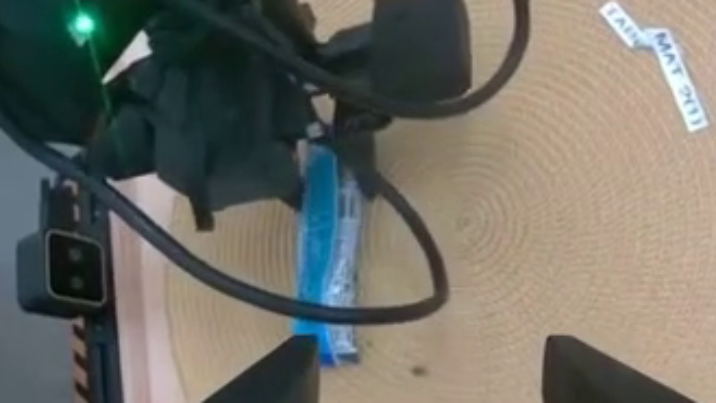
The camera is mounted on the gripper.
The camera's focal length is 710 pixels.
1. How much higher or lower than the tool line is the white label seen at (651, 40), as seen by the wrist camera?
up: 0.027 metres
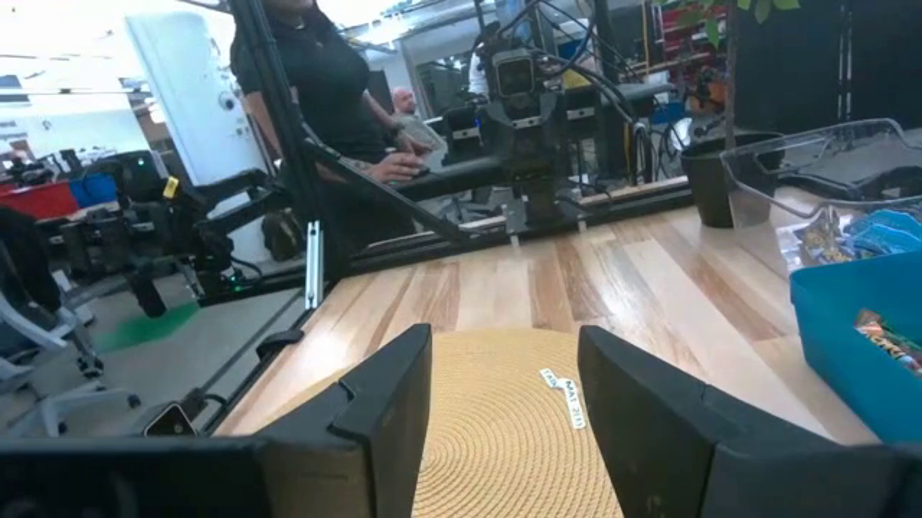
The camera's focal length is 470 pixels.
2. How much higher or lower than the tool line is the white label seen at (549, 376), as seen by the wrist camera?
down: 0.179 metres
